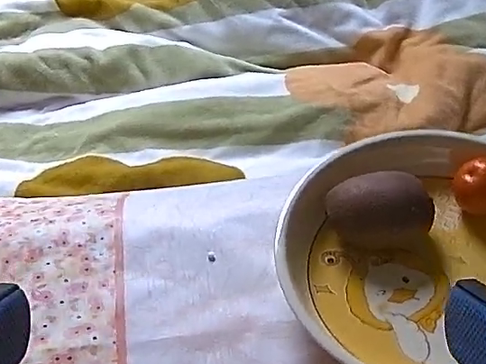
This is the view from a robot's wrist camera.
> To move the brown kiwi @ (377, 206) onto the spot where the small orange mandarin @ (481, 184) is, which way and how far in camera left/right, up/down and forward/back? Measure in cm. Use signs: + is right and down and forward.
7.2, -1.1, 1.6
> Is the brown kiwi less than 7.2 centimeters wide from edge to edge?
Yes
